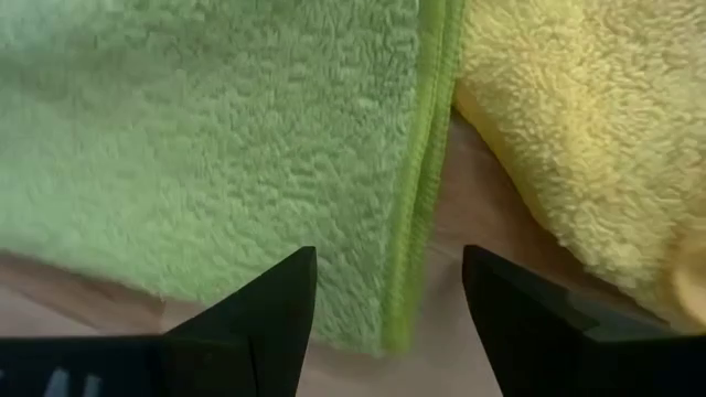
**Determine whether the yellow towel seen at (581, 86) must move left or right to become horizontally centred in the image.**
left

**So in this shot, is the lime green towel seen at (224, 126) right or left of the yellow towel seen at (581, 86)?**
left

**Would the fingertips move past the lime green towel seen at (224, 126) with the gripper advancing 7.5cm?**
yes

